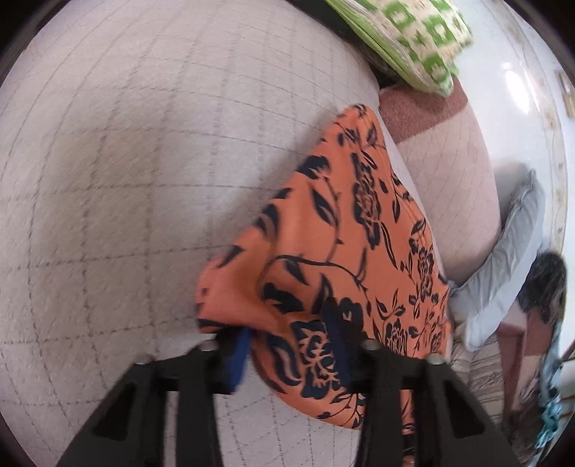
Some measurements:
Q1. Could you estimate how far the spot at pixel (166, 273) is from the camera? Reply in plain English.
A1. Looks like 10.4 centimetres.

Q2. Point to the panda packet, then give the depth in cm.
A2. This photo doesn't show any panda packet.

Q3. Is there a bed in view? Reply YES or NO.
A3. YES

